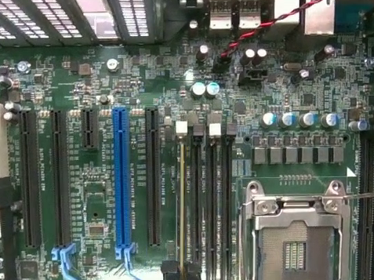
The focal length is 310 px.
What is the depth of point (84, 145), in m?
0.197
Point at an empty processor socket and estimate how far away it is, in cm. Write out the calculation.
Pixel: (297, 252)
Edges: (242, 249), (349, 249)
Size in pixels = 349 - 242 = 107 px
True size: about 7.4 cm
Distance = focal length * true size / size in pixels = 310 * 7.4 / 107 = 21.4 cm
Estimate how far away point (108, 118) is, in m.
0.206
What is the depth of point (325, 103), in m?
0.206
